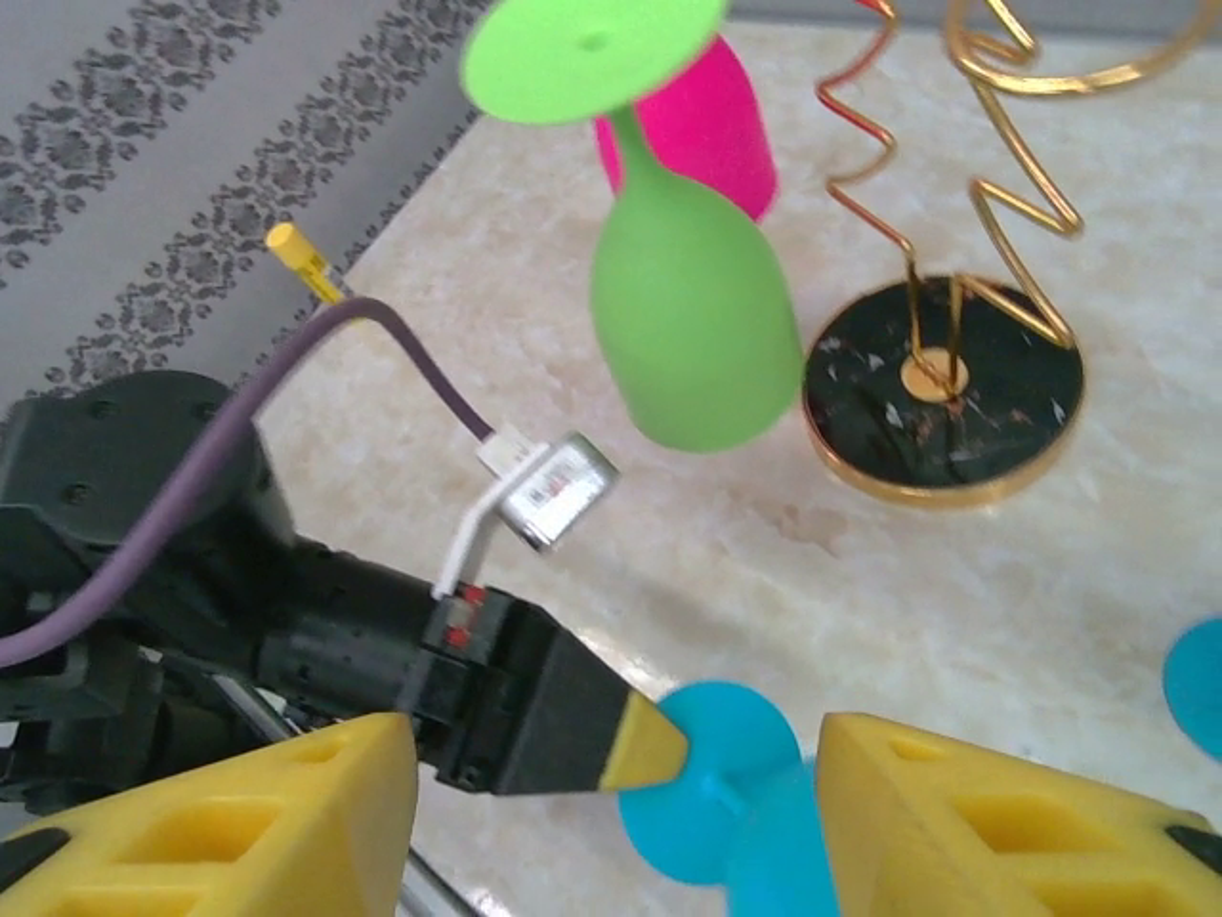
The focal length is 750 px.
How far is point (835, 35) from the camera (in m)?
0.642
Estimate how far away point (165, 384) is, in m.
0.210
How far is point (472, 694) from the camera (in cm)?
24.7
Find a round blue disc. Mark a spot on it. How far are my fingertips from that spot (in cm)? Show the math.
Where the fingertips would meet: pixel (616, 750), depth ≈ 9.3 cm
Round blue disc: pixel (680, 822), depth ≈ 26.5 cm
Ahead = object depth - fingertip depth = 26.5 - 9.3 = 17.2 cm
Right of the fingertips ≈ 2.4 cm
Down from the fingertips ≈ 9.1 cm
Distance = √(ahead² + right² + down²) = √(17.2² + 2.4² + 9.1²) = 19.6 cm
